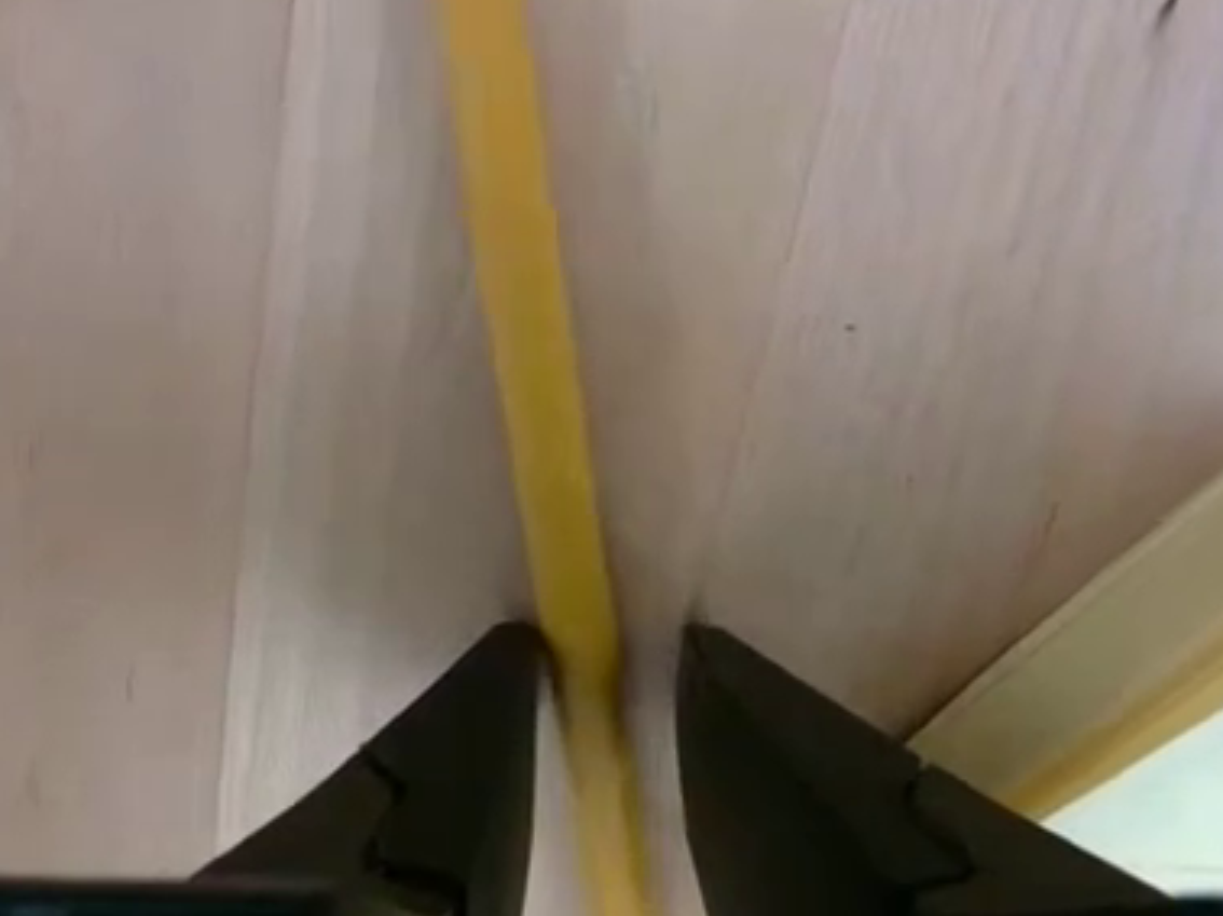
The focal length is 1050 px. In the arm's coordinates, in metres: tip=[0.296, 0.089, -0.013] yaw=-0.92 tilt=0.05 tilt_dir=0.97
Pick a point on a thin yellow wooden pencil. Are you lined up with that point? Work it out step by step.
Thin yellow wooden pencil: pixel (535, 454)
Going straight down, the gripper lands at: (608, 676)
Error right in the picture ~ -0.008 m
Error up in the picture ~ 0.025 m
Picture right, in the arm's axes = (cos(yaw), sin(yaw)) = (cos(-0.92), sin(-0.92)) = (0.606, -0.796)
Picture up, in the arm's axes = (-sin(yaw), cos(yaw)) = (0.796, 0.606)
Move = error right * picture right + error up * picture up = -0.008 * (0.606, -0.796) + 0.025 * (0.796, 0.606) = (0.015, 0.022) m
New position = tip + move = (0.296, 0.089) + (0.015, 0.022) = (0.311, 0.111) m
Distance to move = sqrt(0.015**2 + 0.022**2) = 0.027 m
Lined up (within 0.02 m)? 0.027 >= 0.02, so no
